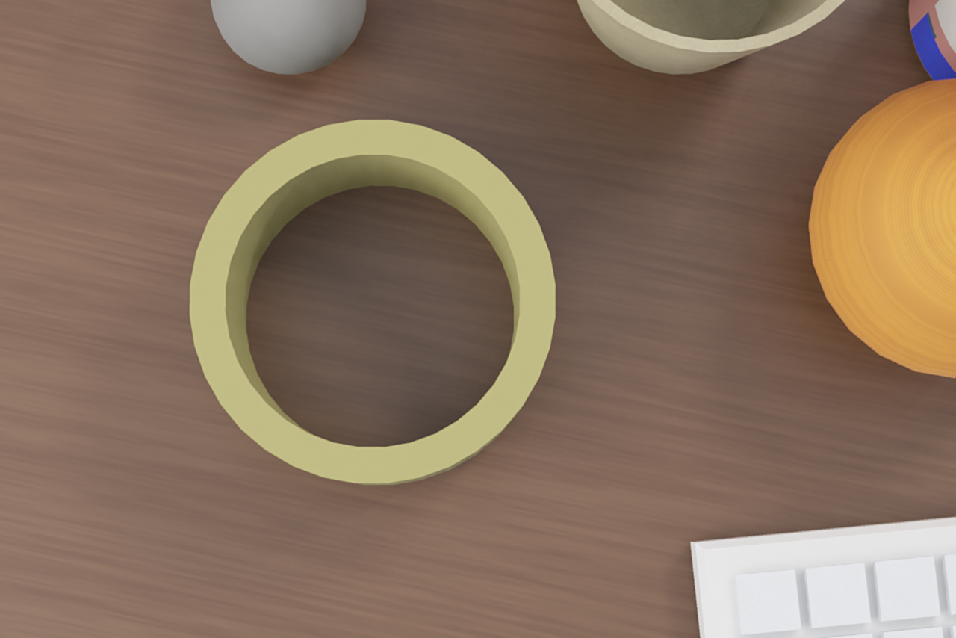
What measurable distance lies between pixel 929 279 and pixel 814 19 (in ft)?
0.231

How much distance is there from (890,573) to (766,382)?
6.3 centimetres

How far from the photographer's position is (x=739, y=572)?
1.659 feet

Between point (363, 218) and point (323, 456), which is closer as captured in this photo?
point (323, 456)

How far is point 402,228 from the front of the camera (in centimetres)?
52.8

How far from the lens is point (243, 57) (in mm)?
509

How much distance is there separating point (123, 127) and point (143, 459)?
0.095 meters

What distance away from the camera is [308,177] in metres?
0.490

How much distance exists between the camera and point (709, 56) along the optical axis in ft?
1.530

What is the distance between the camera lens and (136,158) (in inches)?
20.82

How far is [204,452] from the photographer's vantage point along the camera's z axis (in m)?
0.521

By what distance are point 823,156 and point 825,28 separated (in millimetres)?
38

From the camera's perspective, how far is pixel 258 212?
0.482 meters

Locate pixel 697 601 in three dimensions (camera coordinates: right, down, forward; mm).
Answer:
(61, 78, 514)

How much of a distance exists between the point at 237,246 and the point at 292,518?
0.279 ft

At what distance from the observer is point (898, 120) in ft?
1.550

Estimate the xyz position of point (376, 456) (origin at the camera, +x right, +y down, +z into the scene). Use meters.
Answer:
(-0.026, 0.035, 0.473)

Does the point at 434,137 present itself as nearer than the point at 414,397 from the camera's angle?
Yes

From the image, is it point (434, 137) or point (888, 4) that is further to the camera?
point (888, 4)

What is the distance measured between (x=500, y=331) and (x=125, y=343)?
0.347ft

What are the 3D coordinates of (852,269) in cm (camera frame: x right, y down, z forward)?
(9.6, -1.3, 47.4)
